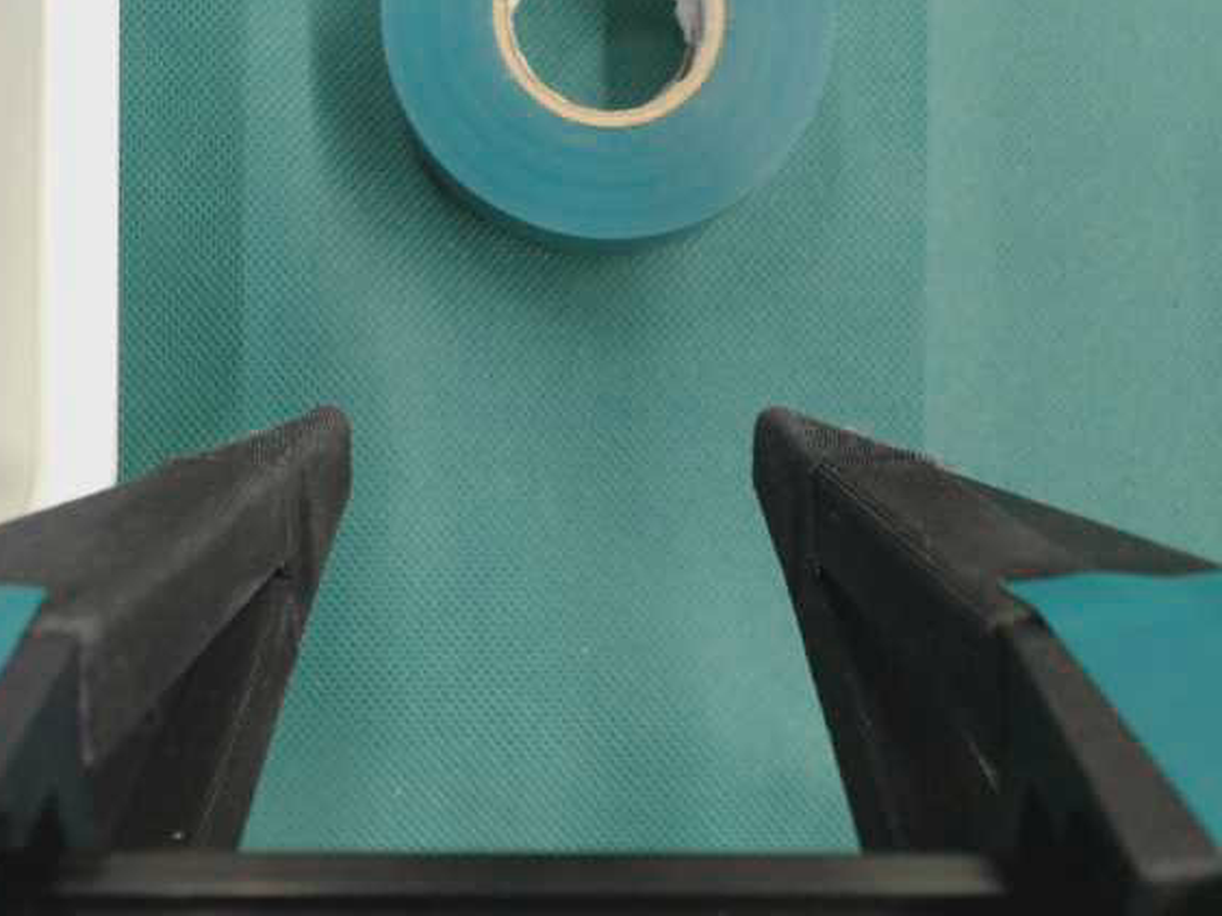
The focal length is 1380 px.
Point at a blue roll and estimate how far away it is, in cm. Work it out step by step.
Position in the image: (567, 172)
Edges: (389, 60), (828, 60)
Apparent size = 828 - 389 = 439 px
True size ~ 7.0 cm
Distance from the camera = focal length * true size / apparent size = 1380 * 7.0 / 439 = 22.0 cm
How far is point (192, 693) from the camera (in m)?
0.132
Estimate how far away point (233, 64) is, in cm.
23.3
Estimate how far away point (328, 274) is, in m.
0.232
